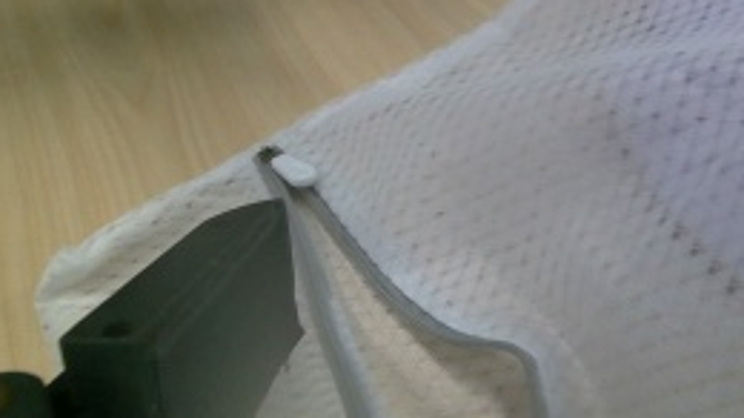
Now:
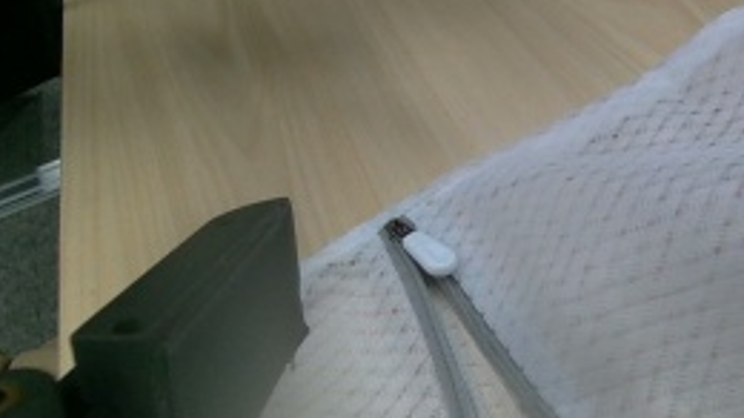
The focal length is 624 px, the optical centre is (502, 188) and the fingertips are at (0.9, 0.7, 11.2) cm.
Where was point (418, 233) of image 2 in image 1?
[285, 155]
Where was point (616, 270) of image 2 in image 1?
[452, 174]
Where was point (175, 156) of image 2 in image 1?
[71, 111]
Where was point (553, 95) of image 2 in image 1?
[410, 47]
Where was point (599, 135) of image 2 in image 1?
[440, 74]
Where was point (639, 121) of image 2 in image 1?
[473, 60]
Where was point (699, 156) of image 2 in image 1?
[520, 80]
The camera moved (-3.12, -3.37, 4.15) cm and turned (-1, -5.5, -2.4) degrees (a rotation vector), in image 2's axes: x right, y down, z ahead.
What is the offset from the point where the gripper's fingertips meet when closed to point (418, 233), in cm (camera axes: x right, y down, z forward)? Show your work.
In image 1: (285, 155)
Lens distortion: small
Without the rotation = (285, 155) rotated by (1, 5.5, 2.4) degrees = (352, 138)
Disparity in y = 138 - 233 = -95 px
Pixels from centre = 138 - 188 = -50 px
Depth = (focal length * move down - pixels from centre * move ahead) / disparity = (624 * (-3.37) - (-50) * 4.15) / (-95) = (-2102.88 - (-207.5)) / (-95) = -1895.38 / (-95) = 20.0 cm
Right of the camera = (x - centre x) * depth / focal length = (418 - 502) * 20.0 / 624 = -2.7 cm
Down from the camera = (y - centre y) * depth / focal length = (233 - 188) * 20.0 / 624 = 1.4 cm
From the fingertips = (right, down, depth) - fingertips = (-2.7, 1.4, 20.0) - (0.9, 0.7, 11.2) = (-3.6, 0.7, 8.8) cm
Is that point where the fingertips would close? no
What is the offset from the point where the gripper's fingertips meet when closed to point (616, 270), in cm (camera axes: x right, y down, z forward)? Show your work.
In image 1: (452, 174)
Lens distortion: small
Without the rotation = (452, 174) rotated by (1, 5.5, 2.4) degrees = (513, 162)
Disparity in y = 162 - 270 = -108 px
Pixels from centre = 162 - 188 = -26 px
Depth = (focal length * move down - pixels from centre * move ahead) / disparity = (624 * (-3.37) - (-26) * 4.15) / (-108) = (-2102.88 - (-107.9)) / (-108) = -1994.98 / (-108) = 18.5 cm
Right of the camera = (x - centre x) * depth / focal length = (616 - 502) * 18.5 / 624 = 3.4 cm
Down from the camera = (y - centre y) * depth / focal length = (270 - 188) * 18.5 / 624 = 2.4 cm
From the fingertips = (right, down, depth) - fingertips = (3.4, 2.4, 18.5) - (0.9, 0.7, 11.2) = (2.5, 1.7, 7.3) cm
Is that point where the fingertips would close? no
